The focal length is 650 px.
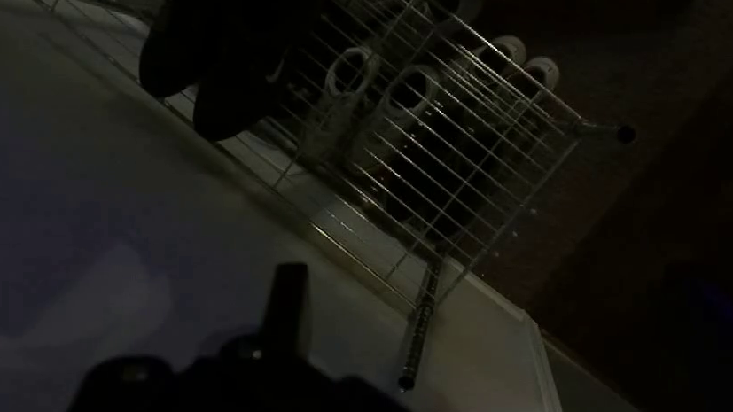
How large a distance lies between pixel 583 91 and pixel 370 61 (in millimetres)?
531

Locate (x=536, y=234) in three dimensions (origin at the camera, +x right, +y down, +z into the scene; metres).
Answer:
(0.434, 0.073, 1.658)

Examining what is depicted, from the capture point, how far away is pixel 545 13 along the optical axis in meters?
1.53

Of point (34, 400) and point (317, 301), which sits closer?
point (34, 400)

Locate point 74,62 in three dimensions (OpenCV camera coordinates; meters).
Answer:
(-0.524, -0.257, 1.177)

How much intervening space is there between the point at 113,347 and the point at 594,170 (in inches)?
50.89

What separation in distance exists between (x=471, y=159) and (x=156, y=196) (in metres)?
0.74

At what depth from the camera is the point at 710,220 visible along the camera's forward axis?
60.82 inches

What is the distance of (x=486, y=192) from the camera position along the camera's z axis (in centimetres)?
144.0

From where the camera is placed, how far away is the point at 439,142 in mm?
1412

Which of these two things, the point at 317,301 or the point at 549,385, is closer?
the point at 317,301

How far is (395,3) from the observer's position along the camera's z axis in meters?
1.47

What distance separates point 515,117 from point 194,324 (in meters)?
0.93

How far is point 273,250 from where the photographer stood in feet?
3.30

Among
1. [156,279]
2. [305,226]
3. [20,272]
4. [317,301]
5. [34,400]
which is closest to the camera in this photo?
[34,400]

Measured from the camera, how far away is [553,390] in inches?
52.40

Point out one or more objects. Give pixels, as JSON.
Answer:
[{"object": "wire rack", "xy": [496, 142]}]

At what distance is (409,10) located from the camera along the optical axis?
1433 mm
